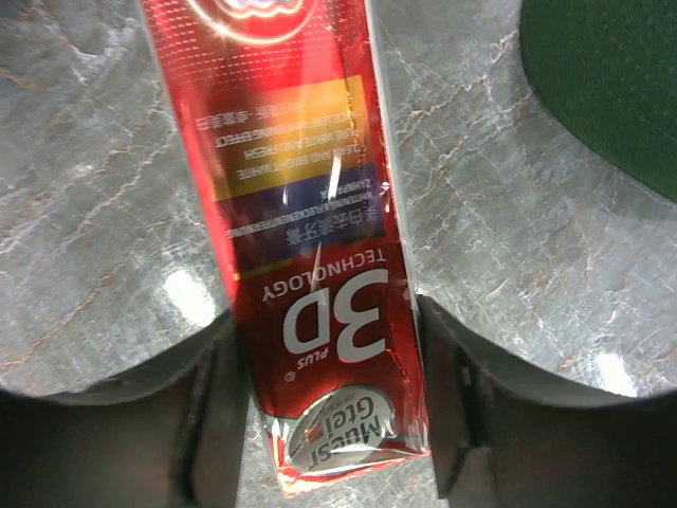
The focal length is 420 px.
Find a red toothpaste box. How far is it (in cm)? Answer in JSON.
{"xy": [273, 82], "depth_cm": 10.3}
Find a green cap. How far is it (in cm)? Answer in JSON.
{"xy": [598, 57], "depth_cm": 13.8}
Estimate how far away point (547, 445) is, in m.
0.05
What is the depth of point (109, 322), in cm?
15.0
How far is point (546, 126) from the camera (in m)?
0.16
